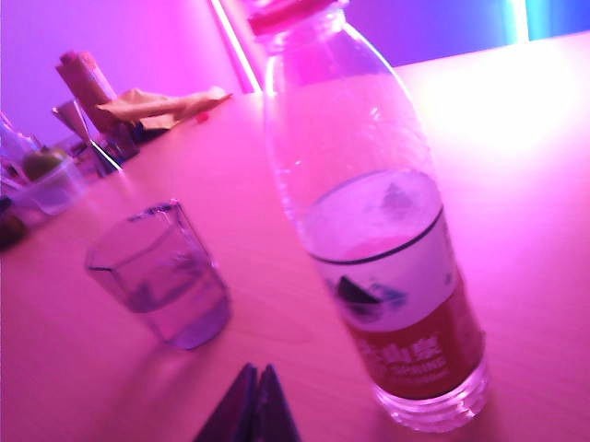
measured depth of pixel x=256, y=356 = 0.316 m
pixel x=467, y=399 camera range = 0.212 m
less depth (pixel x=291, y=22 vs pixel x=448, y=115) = pixel x=291, y=22
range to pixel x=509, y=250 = 0.308 m
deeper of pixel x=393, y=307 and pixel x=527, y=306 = pixel x=527, y=306
